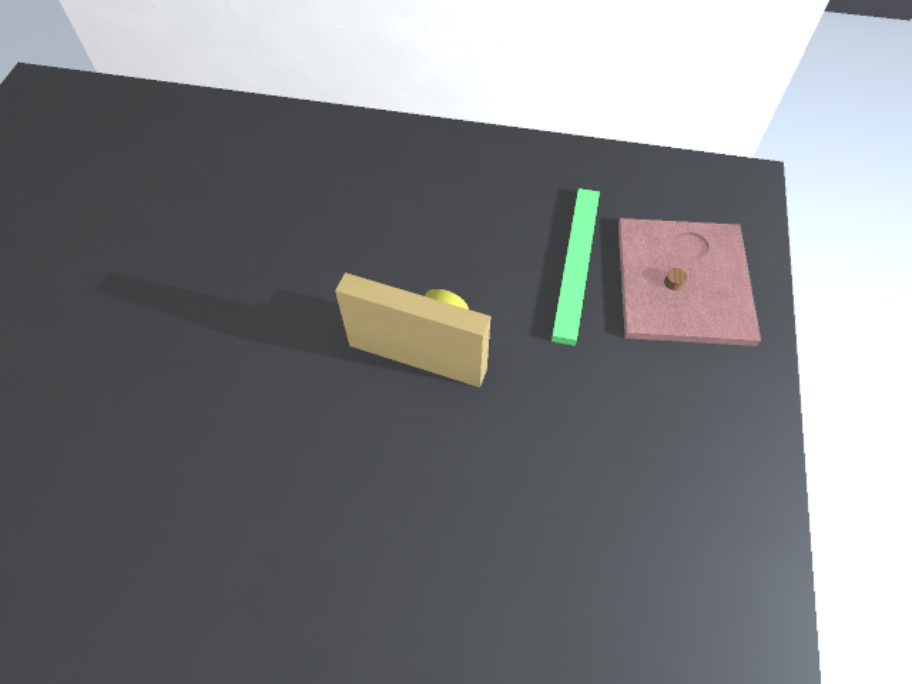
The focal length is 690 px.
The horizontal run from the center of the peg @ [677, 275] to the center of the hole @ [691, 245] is 2.4 inches.
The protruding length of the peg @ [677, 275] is 0.5 inches.
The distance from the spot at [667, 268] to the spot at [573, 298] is 4.7 inches.
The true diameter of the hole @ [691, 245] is 1.6 inches.
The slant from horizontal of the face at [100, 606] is 0°.
